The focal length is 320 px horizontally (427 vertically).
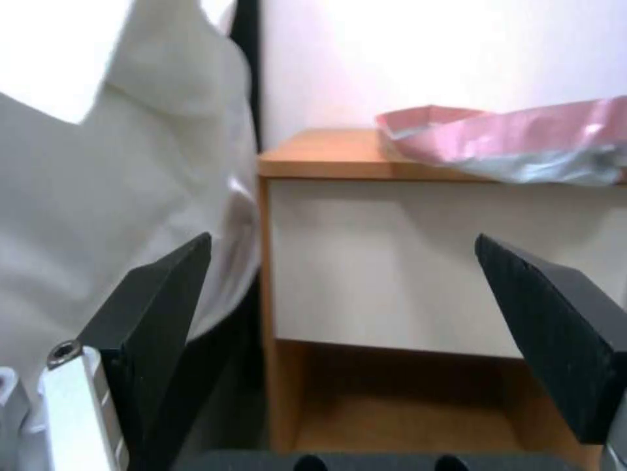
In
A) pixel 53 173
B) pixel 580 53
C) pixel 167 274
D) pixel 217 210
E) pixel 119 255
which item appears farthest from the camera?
pixel 580 53

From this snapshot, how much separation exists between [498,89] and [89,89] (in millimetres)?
648

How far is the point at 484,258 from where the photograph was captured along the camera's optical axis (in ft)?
0.389

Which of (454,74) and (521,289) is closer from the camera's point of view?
(521,289)

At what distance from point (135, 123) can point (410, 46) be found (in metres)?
0.544

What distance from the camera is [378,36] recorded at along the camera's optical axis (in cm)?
58.7

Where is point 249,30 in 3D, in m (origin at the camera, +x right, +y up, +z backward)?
(-0.117, 0.279, -0.580)

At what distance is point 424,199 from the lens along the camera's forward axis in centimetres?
31.5

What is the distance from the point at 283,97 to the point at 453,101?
324 millimetres

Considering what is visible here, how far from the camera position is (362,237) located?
1.100 ft

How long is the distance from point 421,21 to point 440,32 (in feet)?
0.121

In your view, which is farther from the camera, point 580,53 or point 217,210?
point 580,53

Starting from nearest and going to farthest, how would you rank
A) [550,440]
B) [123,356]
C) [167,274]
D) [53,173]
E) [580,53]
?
1. [123,356]
2. [167,274]
3. [53,173]
4. [550,440]
5. [580,53]

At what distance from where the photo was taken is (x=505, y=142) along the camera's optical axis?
226 millimetres

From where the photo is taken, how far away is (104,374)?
0.071 m

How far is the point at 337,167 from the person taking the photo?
0.305 meters

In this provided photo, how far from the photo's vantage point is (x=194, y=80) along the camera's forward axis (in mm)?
172

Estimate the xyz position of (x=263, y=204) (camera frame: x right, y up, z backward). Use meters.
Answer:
(-0.054, 0.024, -0.342)

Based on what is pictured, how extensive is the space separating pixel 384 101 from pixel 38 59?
591 mm

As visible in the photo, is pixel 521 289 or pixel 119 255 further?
pixel 119 255

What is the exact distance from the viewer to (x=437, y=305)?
1.116ft

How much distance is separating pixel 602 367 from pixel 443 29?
1.976 feet

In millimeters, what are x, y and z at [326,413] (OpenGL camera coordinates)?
(24, -244, -583)
